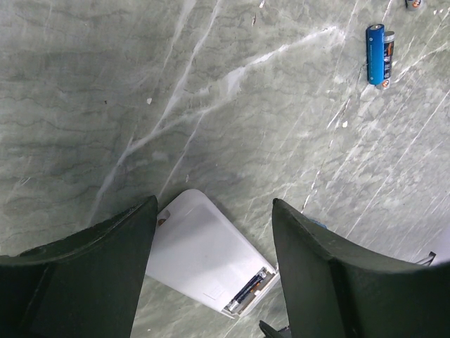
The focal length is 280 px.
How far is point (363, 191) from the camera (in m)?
0.299
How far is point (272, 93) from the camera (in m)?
0.167
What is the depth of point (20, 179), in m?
0.112
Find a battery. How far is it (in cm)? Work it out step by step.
Pixel: (375, 32)
Edge pixels: (375, 24), (375, 84)
Span in the image = 84 - 24 = 60 px
True span ~ 4.3 cm
Depth = focal length * true span / span in the image = 280 * 4.3 / 60 = 20.1 cm
